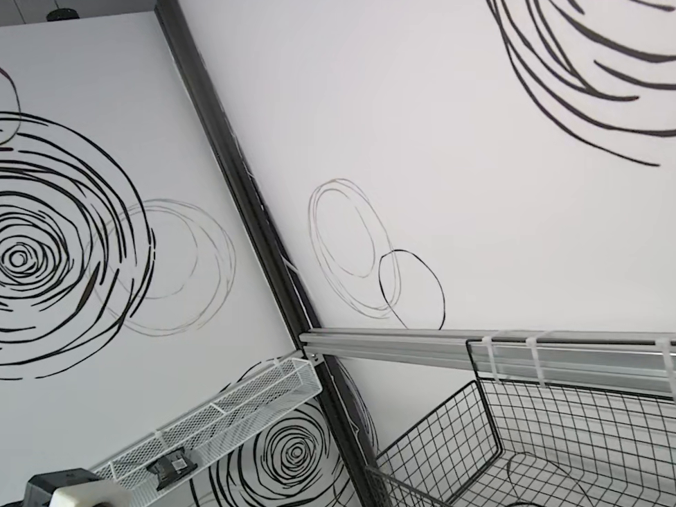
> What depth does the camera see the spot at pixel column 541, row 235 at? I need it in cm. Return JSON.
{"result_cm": 38.6}
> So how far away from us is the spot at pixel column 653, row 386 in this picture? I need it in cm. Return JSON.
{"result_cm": 29.8}
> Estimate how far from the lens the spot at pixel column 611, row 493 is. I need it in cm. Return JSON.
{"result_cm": 41.5}
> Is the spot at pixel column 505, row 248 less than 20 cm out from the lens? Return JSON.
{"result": false}
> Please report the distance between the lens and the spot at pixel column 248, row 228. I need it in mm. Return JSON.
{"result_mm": 818}
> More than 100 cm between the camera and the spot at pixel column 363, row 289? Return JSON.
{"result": false}
